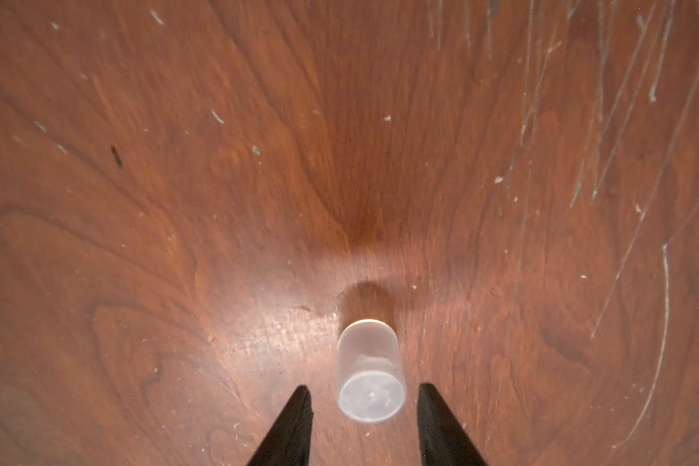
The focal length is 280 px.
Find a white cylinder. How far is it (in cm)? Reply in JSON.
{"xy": [371, 383], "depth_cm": 9.6}
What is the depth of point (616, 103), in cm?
8.9
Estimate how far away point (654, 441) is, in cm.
15.1
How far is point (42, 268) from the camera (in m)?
0.102
